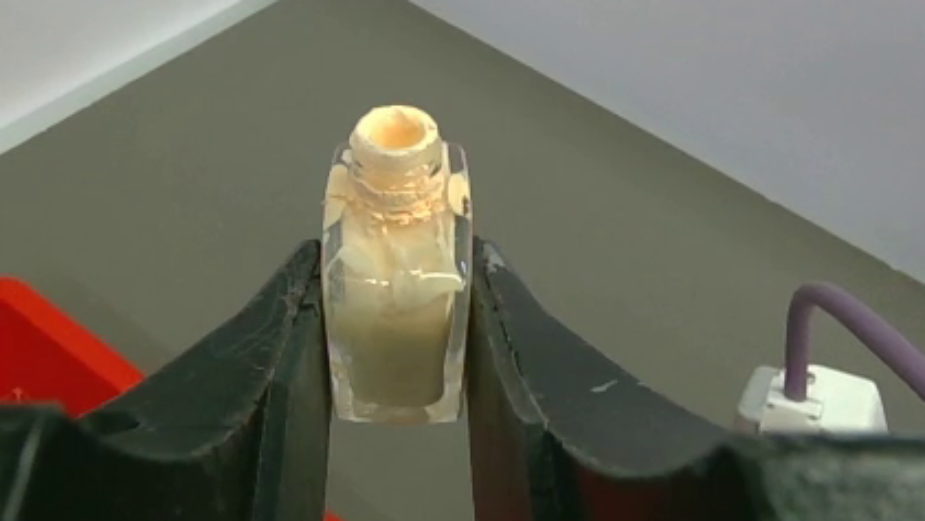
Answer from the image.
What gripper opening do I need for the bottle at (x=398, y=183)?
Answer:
about 2.0 cm
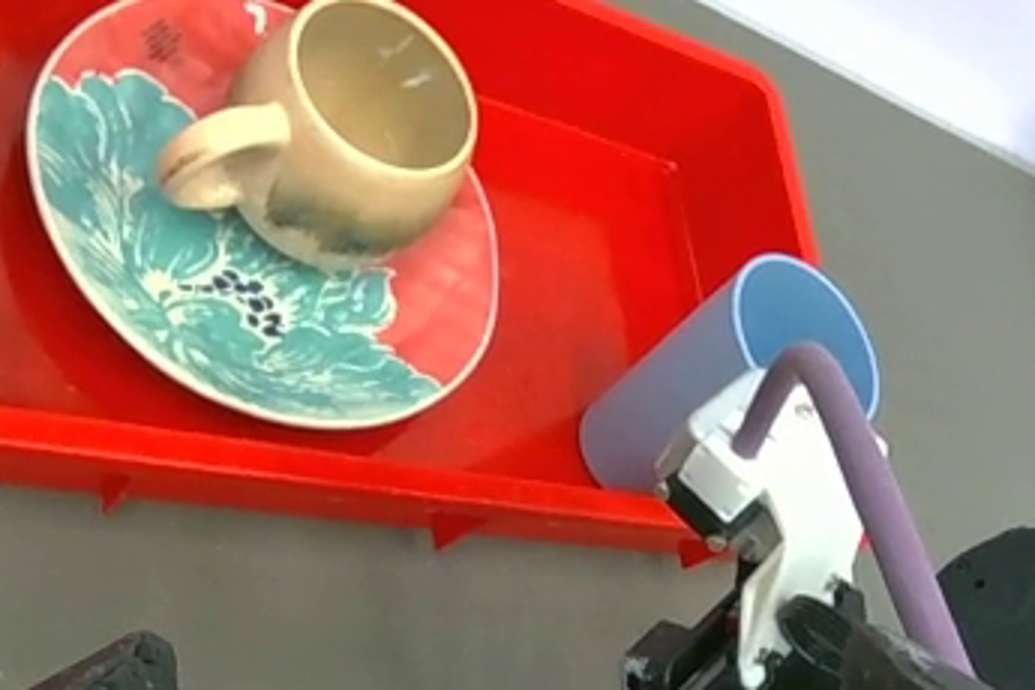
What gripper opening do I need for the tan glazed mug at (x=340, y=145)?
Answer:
about 9.5 cm
